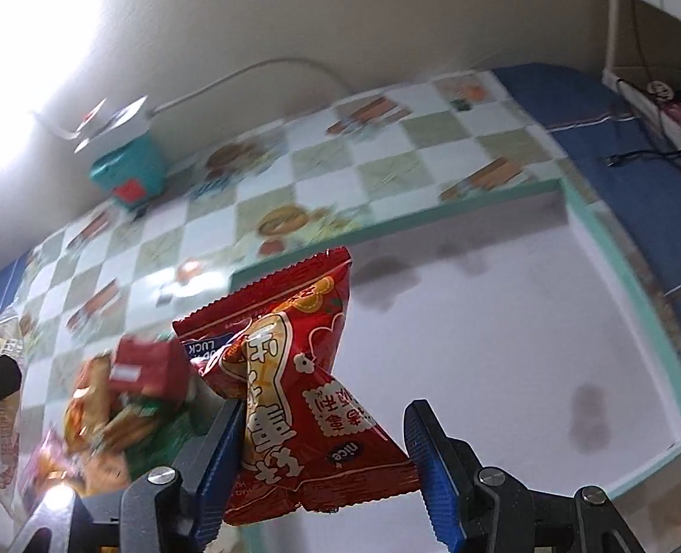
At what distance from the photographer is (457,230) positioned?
28.1 centimetres

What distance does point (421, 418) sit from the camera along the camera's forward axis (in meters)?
0.097

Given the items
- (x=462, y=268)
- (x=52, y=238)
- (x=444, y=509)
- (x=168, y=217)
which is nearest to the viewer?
(x=444, y=509)

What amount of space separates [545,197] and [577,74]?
13.46 inches

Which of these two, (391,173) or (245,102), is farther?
(245,102)

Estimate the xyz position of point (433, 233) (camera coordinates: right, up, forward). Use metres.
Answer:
(0.073, 0.035, 0.281)

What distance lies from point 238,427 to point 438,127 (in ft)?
1.244

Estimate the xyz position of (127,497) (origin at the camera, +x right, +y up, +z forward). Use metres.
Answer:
(-0.045, -0.046, 0.056)

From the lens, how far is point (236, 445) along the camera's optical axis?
3.45 inches

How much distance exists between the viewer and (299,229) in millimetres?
331

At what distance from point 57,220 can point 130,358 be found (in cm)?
44.7

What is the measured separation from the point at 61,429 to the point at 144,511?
0.346 metres

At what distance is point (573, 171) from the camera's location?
0.297 metres

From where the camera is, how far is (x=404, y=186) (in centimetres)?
33.1

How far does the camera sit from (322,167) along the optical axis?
0.376 meters

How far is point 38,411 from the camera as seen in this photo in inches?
11.35

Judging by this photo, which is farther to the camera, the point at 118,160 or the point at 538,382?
the point at 118,160

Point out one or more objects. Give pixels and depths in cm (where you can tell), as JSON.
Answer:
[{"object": "white rack", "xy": [670, 7]}, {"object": "red snack packet", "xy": [305, 402], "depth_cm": 9.2}]
